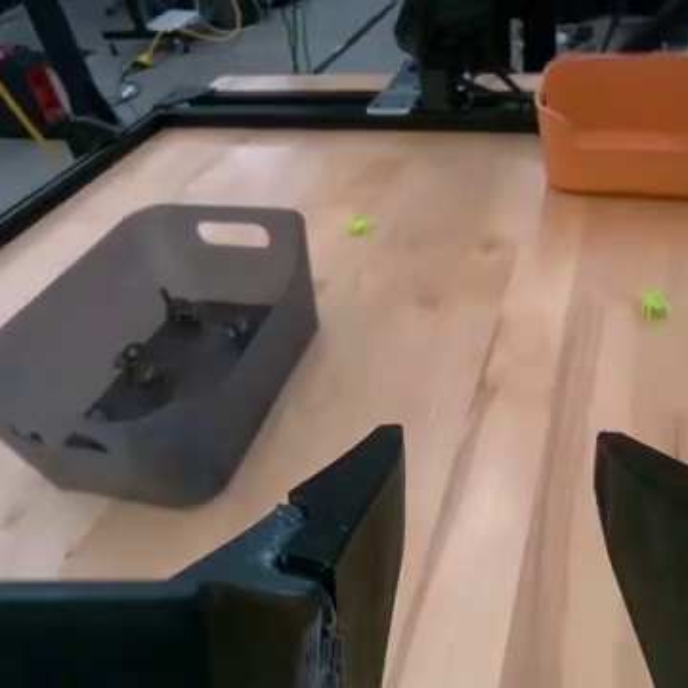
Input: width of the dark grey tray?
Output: approx. 21.1 centimeters
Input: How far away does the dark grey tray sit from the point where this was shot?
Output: approx. 28.8 centimeters
